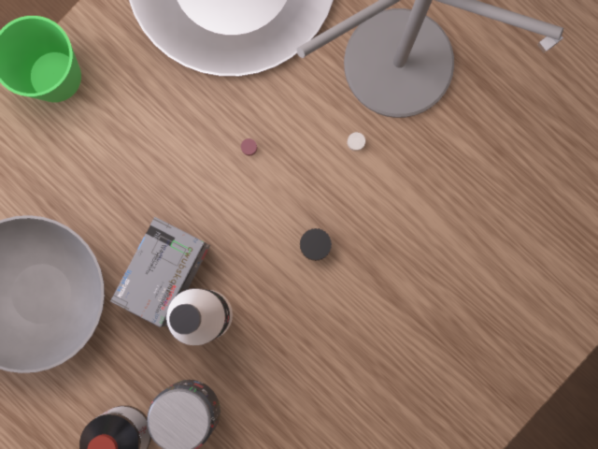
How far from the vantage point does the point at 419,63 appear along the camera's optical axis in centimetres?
121.5

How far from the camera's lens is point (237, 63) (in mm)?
1215

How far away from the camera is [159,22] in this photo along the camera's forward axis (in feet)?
4.004

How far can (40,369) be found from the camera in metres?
1.135

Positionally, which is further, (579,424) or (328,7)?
(579,424)

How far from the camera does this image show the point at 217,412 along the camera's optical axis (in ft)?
3.790

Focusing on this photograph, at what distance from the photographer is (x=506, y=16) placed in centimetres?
90.4

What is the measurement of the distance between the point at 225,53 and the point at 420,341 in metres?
0.420

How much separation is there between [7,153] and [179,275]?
27.8 centimetres

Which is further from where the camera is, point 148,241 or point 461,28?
point 461,28

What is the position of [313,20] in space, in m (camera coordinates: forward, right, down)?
(1.216, 0.018, -0.248)

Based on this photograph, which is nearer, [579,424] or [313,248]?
[313,248]

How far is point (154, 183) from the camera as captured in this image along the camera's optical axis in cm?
122.1

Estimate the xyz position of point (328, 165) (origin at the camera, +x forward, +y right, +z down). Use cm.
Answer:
(122.1, 3.6, -7.2)

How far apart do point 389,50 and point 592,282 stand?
1.222ft

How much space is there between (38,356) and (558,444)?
104.6 centimetres

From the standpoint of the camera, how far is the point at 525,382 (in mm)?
1201
